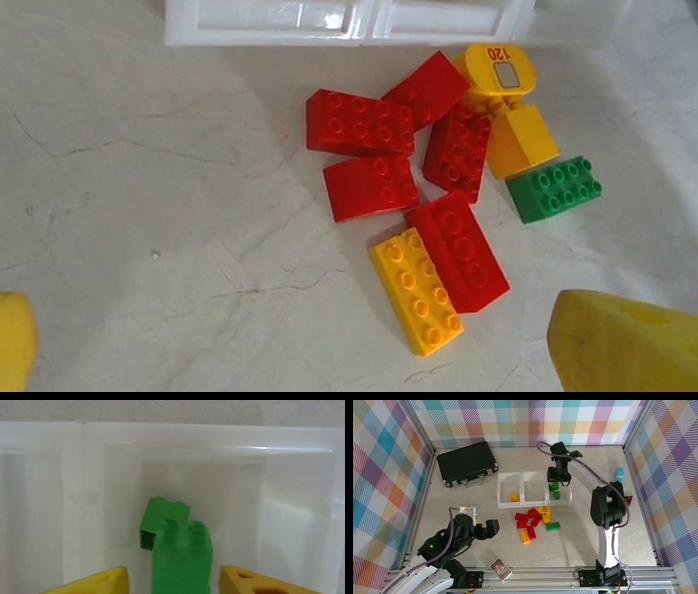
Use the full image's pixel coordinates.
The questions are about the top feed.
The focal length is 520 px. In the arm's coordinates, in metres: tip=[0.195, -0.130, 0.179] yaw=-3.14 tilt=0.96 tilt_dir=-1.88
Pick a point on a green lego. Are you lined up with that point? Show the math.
Green lego: at (555, 187)
Where the gripper would land if lowered straight down: (140, 348)
Offset right in the picture: about 0.257 m
Offset up in the picture: about 0.101 m
Picture right, in the arm's axes = (cos(yaw), sin(yaw)) = (cos(-3.14), sin(-3.14)) = (-1.000, -0.002)
Picture up, in the arm's axes = (-sin(yaw), cos(yaw)) = (0.002, -1.000)
Move = offset right * picture right + offset up * picture up = 0.257 * (-1.000, -0.002) + 0.101 * (0.002, -1.000) = (-0.257, -0.102) m
Target = tip + move = (0.195, -0.130) + (-0.257, -0.102) = (-0.062, -0.232) m
Distance to move = sqrt((-0.257)^2 + (-0.102)^2) = 0.277 m
Lined up (within 0.02 m)? 0.277 >= 0.02, so no
